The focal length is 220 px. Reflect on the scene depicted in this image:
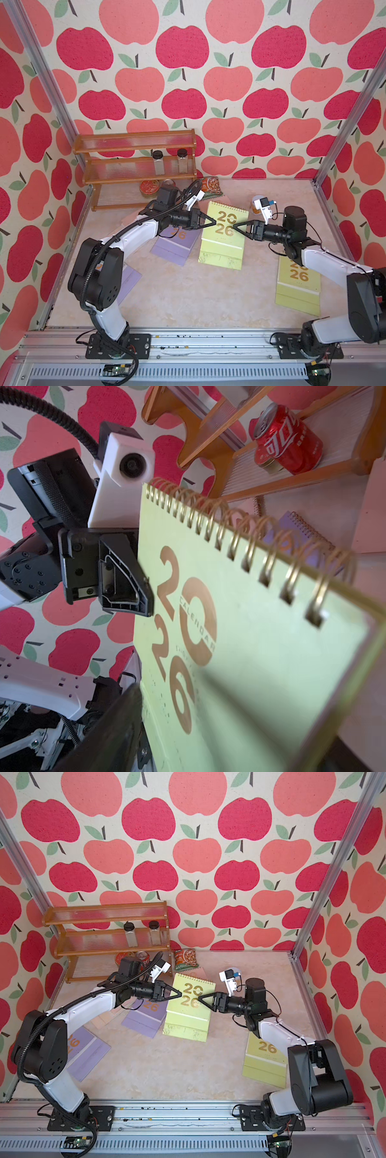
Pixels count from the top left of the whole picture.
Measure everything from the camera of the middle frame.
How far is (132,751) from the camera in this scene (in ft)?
0.30

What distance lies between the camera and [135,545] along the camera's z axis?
165 mm

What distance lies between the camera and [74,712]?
1.388ft

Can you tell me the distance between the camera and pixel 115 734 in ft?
0.26

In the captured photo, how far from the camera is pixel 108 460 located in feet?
0.50

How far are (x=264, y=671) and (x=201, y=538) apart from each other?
48 millimetres

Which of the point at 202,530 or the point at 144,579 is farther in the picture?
the point at 144,579

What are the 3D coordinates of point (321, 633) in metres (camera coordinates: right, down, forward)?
(0.028, 0.011, 0.045)

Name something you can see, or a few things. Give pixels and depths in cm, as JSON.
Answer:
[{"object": "red can", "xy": [285, 439], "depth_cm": 33.4}]

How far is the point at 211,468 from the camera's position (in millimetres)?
773

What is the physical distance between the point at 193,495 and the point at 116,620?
781mm

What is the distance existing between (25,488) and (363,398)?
1.629 ft

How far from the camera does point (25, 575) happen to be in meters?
0.25

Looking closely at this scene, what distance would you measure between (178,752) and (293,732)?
0.299 ft

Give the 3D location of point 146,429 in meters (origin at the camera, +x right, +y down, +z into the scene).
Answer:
(-0.142, -0.431, 0.669)

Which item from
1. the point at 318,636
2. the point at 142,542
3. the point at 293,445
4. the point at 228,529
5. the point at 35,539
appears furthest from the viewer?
the point at 293,445

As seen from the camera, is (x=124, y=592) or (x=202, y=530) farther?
(x=124, y=592)

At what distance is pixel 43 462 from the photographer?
199mm
